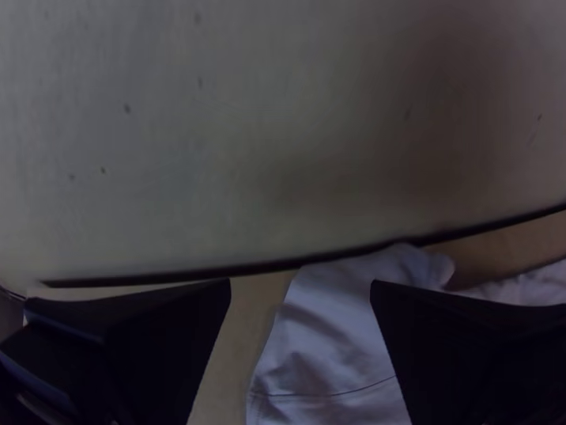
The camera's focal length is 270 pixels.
**How much distance separates the camera from the surface at 313,205 (cm)? Use a full sentence.**
By my estimate, the surface at 313,205 is 20.9 cm from the camera.

**How much distance separates the camera from the surface at 497,69 (cm)? Use a full sentence.**
By my estimate, the surface at 497,69 is 11.4 cm from the camera.

**How much distance separates the camera from the surface at 356,139 (cm)? Use a full sentence.**
By my estimate, the surface at 356,139 is 16.0 cm from the camera.

**How much distance separates the camera from the surface at 288,263 (cm)? Use a full sentence.**
By my estimate, the surface at 288,263 is 28.0 cm from the camera.

**How much distance separates the camera from the surface at 510,62 (cm)? Use a full sentence.**
By my estimate, the surface at 510,62 is 10.7 cm from the camera.

**How much distance separates the camera from the surface at 396,416 (cm)? Use a full sentence.**
By my estimate, the surface at 396,416 is 16.7 cm from the camera.

**Could you estimate how far the surface at 324,411 is from the camera (cm)? Use a full sentence.**
The surface at 324,411 lies at roughly 17.8 cm from the camera.

**What's the as-the-crow-flies distance from the surface at 497,69 to the surface at 313,205 (cm)? Use a full sentence.**
Going straight from the surface at 497,69 to the surface at 313,205 covers 16.9 cm.

